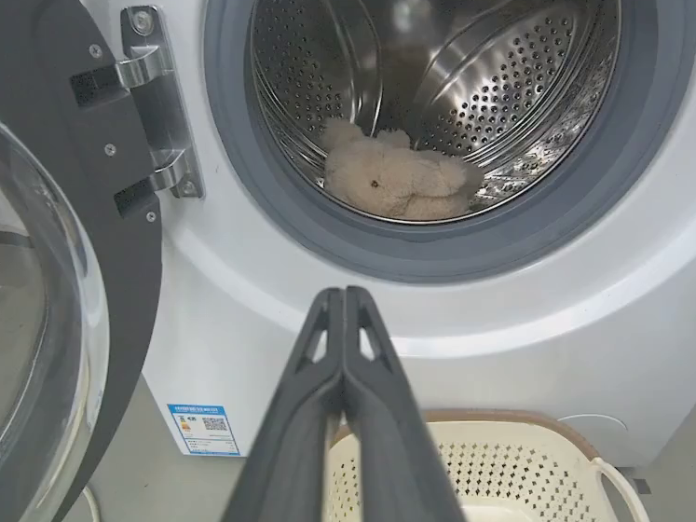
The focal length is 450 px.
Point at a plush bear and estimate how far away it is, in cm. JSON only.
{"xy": [396, 181], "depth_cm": 52.8}
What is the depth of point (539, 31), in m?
0.633
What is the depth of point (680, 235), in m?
0.373
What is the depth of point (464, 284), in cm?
42.8
